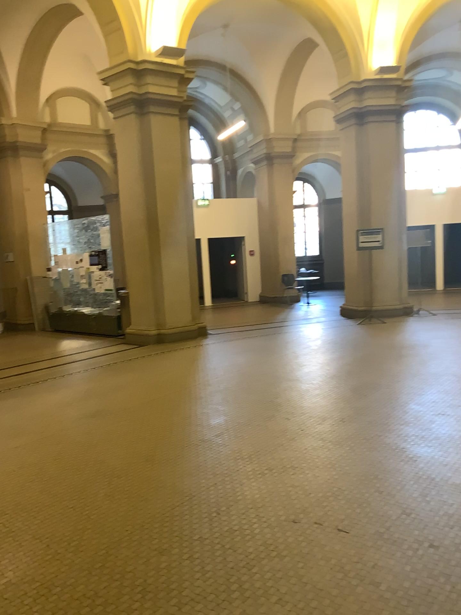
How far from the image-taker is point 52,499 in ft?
10.7

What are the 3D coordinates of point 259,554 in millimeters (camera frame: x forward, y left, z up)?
(2574, -151, -1283)

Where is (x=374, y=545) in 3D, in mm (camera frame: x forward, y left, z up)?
(2594, -738, -1244)

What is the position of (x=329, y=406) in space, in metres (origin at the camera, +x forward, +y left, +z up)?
(4.79, -0.93, -0.99)

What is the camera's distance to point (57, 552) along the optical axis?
2682mm

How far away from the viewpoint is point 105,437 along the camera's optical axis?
4.30 metres

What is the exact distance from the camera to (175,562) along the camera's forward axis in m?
2.56

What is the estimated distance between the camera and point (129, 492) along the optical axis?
330 cm

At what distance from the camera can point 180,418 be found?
4.70 m

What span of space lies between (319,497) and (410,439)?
3.79 ft

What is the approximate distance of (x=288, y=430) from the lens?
4273 millimetres

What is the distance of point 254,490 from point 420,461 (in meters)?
1.19

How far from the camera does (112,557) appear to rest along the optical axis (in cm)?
262

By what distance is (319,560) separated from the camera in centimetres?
251
